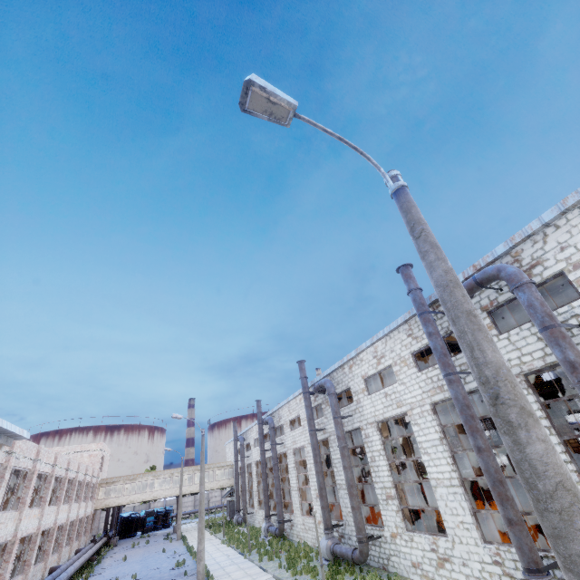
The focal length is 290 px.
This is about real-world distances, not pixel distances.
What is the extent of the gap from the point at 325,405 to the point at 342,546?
822 centimetres

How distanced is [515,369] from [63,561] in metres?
41.4

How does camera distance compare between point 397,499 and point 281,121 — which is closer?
point 281,121

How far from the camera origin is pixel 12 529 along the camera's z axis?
55.3ft

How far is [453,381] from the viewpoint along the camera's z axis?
11461mm

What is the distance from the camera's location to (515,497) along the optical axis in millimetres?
20656

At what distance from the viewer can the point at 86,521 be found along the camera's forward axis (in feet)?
122

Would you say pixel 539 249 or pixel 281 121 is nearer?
pixel 281 121

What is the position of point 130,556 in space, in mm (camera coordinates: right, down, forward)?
(-16728, 27911, 30328)

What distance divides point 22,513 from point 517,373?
27597 millimetres

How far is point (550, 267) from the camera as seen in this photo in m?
9.81

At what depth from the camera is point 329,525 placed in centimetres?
1898

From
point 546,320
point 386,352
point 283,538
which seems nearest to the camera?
point 546,320

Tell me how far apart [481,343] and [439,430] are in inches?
499

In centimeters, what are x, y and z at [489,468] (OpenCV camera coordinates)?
(685, 610, 994)

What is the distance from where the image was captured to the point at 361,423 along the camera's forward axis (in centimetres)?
1841

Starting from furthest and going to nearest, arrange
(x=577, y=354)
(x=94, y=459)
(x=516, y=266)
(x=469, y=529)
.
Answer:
1. (x=94, y=459)
2. (x=469, y=529)
3. (x=516, y=266)
4. (x=577, y=354)

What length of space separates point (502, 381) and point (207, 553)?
112 feet

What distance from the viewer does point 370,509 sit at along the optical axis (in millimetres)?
21156

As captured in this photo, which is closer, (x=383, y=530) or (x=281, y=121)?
(x=281, y=121)

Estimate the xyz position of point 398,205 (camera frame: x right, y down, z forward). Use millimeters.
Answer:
(1637, -1281, 4383)

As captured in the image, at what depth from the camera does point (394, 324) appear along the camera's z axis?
16016 millimetres

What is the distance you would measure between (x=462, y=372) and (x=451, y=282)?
10.3 m
